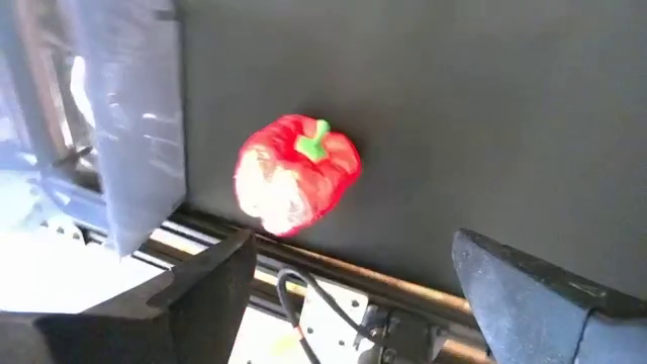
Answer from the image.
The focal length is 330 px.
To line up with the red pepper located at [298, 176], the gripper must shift left.
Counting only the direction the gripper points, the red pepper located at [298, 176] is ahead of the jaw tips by 75 millimetres.
